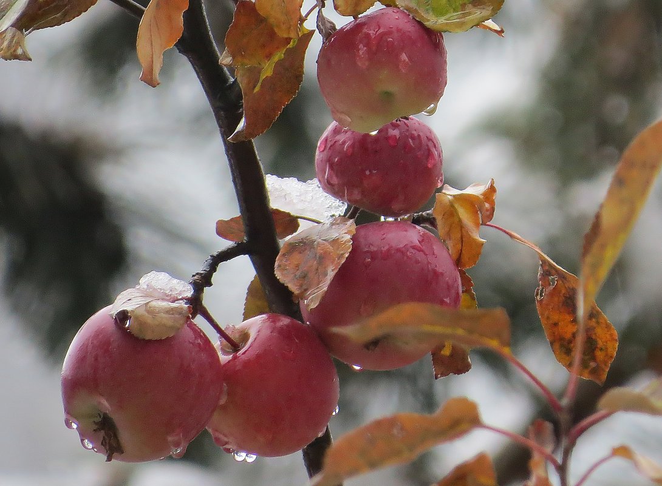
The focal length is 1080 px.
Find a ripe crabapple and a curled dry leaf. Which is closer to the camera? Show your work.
Ripe crabapple: pixel (138, 389), depth ≈ 30.1 cm
Curled dry leaf: pixel (434, 326), depth ≈ 25.4 cm
Compare the depths: 25.4 < 30.1
Answer: curled dry leaf
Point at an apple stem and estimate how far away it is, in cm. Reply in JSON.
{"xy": [217, 327], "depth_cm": 32.5}
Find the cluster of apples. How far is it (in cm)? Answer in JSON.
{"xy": [286, 348], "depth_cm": 32.1}
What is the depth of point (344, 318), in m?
0.317
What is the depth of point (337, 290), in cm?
31.8
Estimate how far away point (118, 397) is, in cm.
30.0
